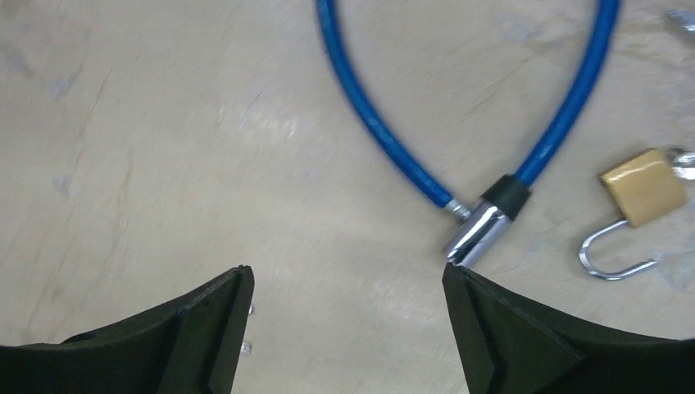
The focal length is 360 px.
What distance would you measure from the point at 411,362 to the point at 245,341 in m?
0.120

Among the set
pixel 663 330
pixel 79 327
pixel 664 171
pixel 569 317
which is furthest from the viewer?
pixel 79 327

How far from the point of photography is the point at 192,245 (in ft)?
0.837

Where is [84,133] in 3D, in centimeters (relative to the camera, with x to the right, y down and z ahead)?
(-19.5, -4.9, 25.4)

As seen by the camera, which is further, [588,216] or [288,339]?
[288,339]

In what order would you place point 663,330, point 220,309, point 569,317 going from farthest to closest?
point 663,330
point 220,309
point 569,317

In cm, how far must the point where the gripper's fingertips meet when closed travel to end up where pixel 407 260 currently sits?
9.6

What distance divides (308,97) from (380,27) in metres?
0.062

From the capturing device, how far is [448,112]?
0.219 m

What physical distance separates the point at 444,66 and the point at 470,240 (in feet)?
0.348

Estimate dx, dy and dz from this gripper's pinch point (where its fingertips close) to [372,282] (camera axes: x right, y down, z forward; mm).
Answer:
(14, 29, 93)

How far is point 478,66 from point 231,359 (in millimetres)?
201

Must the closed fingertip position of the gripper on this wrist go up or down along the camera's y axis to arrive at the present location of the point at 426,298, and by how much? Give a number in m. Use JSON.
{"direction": "down", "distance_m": 0.038}

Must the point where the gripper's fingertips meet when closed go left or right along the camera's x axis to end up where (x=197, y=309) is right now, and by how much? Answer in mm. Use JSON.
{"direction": "left", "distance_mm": 39}

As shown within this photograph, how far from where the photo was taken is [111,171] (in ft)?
0.838

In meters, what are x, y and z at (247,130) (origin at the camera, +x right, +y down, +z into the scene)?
(-0.071, -0.048, 0.238)

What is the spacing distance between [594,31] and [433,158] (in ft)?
0.366

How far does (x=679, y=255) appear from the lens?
212mm

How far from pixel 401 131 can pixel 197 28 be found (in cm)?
15.1

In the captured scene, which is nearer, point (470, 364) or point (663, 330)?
point (470, 364)

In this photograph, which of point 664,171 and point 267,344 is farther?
point 267,344

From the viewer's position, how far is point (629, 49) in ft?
0.660

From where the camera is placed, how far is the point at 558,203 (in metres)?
0.218

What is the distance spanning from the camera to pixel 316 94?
0.228 meters

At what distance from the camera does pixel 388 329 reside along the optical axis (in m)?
0.244

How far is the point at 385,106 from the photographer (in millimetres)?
224

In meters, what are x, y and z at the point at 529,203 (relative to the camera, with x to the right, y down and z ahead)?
(0.109, 0.001, 0.220)
